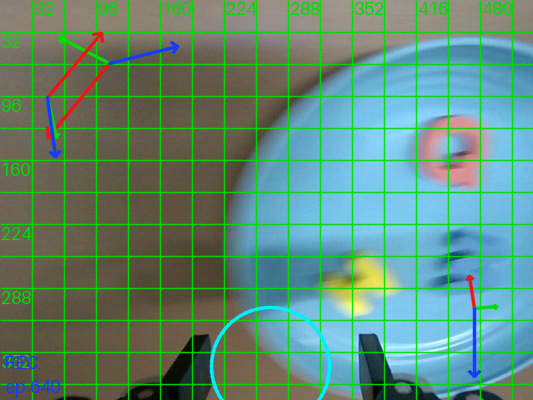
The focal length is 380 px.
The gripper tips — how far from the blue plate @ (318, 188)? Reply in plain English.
It measures 7.6 cm.
